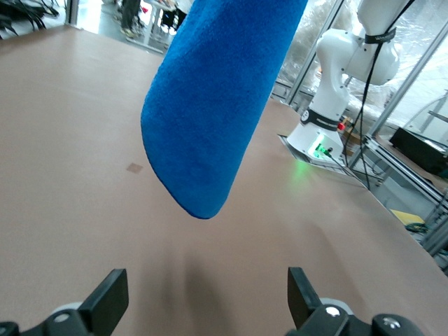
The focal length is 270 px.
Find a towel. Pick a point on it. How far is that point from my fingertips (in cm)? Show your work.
Where the fingertips would meet: at (209, 273), depth ~ 16.4 cm
Towel: at (207, 97), depth ~ 20.5 cm
Ahead = object depth - fingertip depth = 20.5 - 16.4 = 4.1 cm
Right of the fingertips ~ -0.4 cm
Down from the fingertips ~ -11.8 cm
Total distance = sqrt(ahead**2 + right**2 + down**2) = sqrt(4.1**2 + (-0.4)**2 + (-11.8)**2) = 12.5 cm
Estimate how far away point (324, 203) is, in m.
0.691
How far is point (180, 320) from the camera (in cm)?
30.6
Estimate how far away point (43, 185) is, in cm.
39.4
